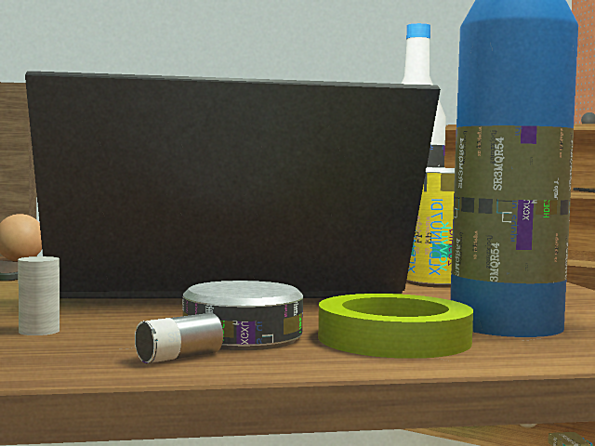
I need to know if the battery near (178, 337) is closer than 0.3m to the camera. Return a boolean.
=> false
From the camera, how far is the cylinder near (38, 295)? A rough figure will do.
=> 0.56m
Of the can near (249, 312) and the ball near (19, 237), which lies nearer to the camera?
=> the can
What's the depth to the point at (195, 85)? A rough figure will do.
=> 0.62m
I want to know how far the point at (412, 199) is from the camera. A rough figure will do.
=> 0.69m
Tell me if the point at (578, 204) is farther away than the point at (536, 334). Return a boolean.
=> true
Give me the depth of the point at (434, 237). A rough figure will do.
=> 0.81m
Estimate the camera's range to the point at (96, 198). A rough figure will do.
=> 0.66m
